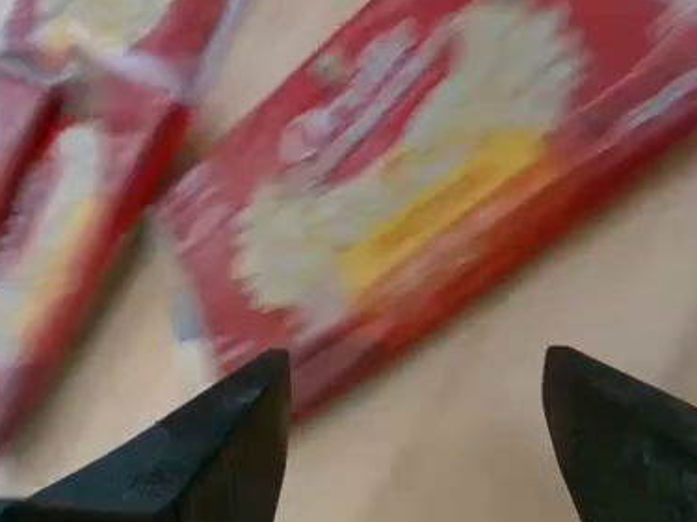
the red packet at column 90, row 186 distance along gripper axis (inches): 5.2
TCP to the red popcorn bag at column 506, row 88 along tool axis (inches): 2.9
Camera frame vertical offset sign from the gripper axis for the red popcorn bag at column 506, row 88: up
the red packet at column 90, row 186 offset left or right of the gripper (inches): left: 4.6
